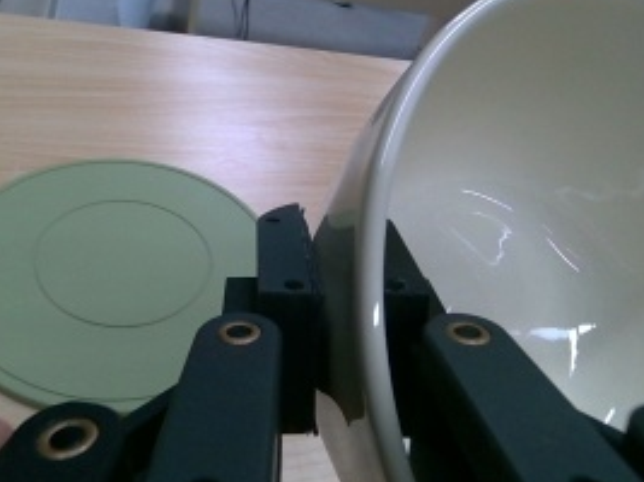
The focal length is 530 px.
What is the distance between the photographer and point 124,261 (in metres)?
0.246

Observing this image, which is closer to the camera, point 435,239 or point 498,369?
point 498,369

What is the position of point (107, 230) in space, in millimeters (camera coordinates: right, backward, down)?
(-109, -256, -5)

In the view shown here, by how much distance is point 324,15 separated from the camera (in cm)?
233.0

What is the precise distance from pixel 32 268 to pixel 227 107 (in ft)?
0.651

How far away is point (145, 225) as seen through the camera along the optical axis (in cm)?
26.7

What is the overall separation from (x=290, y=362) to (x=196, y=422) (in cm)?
2.6

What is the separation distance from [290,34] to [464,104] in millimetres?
2114

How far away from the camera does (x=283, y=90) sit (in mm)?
420

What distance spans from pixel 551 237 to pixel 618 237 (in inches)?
0.87

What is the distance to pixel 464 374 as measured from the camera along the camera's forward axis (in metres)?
0.065

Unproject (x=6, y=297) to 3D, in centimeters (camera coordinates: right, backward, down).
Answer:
(-13.5, -21.3, 2.4)

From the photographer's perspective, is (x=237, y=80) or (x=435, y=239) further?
(x=237, y=80)

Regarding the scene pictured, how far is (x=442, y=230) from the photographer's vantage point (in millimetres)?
165

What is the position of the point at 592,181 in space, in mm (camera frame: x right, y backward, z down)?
(87, -176, -19)

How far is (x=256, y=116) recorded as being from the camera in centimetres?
38.1

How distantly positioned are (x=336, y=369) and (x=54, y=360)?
163 millimetres

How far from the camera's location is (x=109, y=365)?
20.7 centimetres

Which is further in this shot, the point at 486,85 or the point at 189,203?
the point at 189,203

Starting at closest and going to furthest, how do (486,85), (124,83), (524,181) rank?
(486,85) < (524,181) < (124,83)

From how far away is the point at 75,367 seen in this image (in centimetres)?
20.2

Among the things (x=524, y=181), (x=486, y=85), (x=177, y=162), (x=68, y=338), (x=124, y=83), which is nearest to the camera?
(x=486, y=85)

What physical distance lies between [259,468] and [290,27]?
2.294 m
